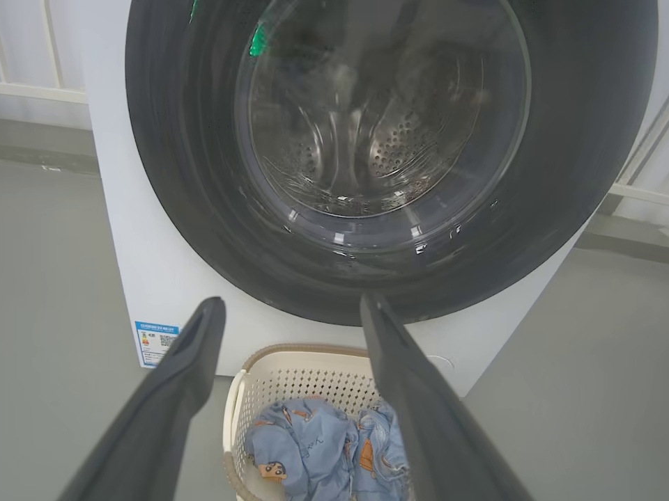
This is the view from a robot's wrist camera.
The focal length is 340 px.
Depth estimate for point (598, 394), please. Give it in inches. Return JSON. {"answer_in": 29.0}
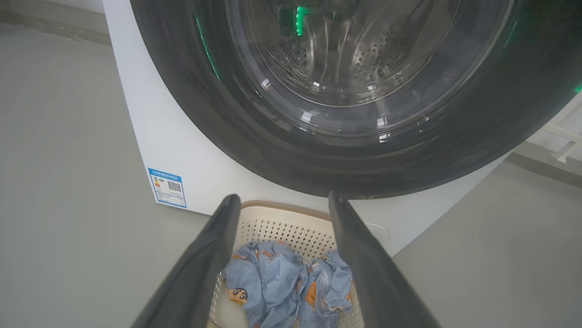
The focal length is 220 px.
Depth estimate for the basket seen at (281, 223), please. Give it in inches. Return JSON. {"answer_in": 17.9}
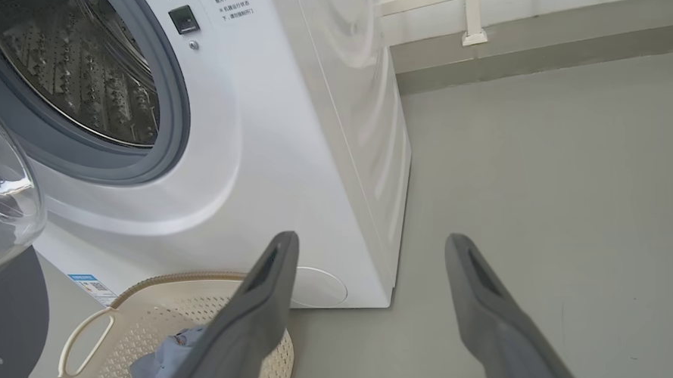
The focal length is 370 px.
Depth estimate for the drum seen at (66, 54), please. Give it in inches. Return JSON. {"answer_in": 22.7}
